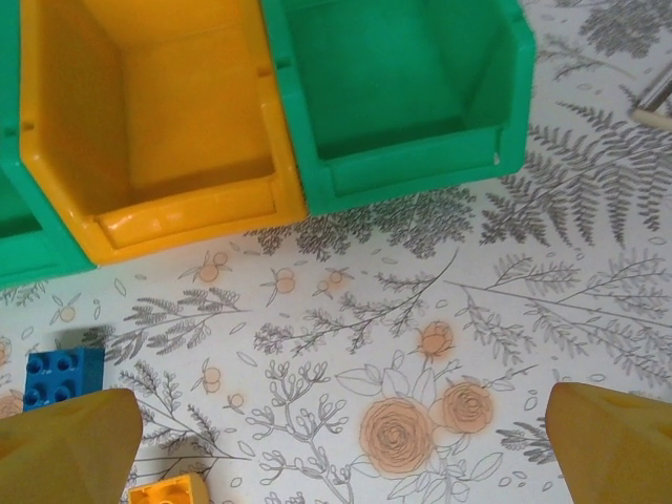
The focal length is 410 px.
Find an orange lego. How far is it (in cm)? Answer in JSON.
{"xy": [185, 488], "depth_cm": 20.5}
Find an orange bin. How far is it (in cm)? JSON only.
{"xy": [158, 147], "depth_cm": 26.8}
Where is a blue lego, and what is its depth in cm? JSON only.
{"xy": [59, 375], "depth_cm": 21.8}
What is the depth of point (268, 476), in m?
0.22
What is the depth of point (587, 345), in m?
0.23
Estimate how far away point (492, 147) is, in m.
0.22
